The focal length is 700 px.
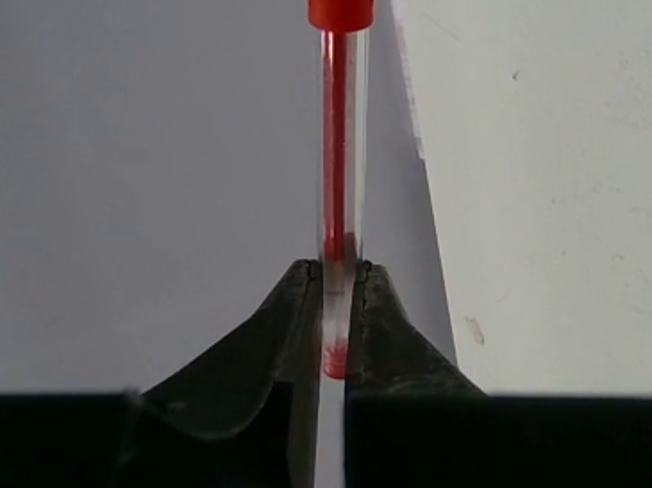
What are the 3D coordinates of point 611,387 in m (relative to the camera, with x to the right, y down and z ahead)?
(0.192, 0.096, 0.466)

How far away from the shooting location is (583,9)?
14.99 inches

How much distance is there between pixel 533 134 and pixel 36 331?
433 millimetres

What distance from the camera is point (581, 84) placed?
40.2 cm

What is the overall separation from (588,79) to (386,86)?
0.898 feet

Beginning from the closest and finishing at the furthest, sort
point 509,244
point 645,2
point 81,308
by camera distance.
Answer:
1. point 645,2
2. point 509,244
3. point 81,308

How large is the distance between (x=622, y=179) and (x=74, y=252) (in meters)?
0.435

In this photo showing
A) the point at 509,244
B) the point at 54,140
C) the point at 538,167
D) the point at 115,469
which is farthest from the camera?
the point at 54,140

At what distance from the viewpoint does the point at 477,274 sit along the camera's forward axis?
608mm

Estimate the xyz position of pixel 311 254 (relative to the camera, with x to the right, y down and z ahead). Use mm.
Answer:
(-12, 9, 662)

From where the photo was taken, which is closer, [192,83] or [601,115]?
[601,115]

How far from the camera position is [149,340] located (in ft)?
2.086

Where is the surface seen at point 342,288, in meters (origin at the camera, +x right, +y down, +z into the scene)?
(0.003, 0.009, 0.139)

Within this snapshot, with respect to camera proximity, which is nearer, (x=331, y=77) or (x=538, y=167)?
(x=331, y=77)

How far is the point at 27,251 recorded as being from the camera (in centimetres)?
58.8

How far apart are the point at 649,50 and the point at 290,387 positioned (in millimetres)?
331

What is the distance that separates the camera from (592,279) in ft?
1.479

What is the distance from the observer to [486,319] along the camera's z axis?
2.026 feet

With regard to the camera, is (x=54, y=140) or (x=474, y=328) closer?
(x=54, y=140)

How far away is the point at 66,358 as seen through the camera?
2.029 feet

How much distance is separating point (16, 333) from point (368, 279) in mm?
544

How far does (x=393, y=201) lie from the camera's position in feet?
2.212

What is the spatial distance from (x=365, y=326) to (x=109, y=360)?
0.566 meters
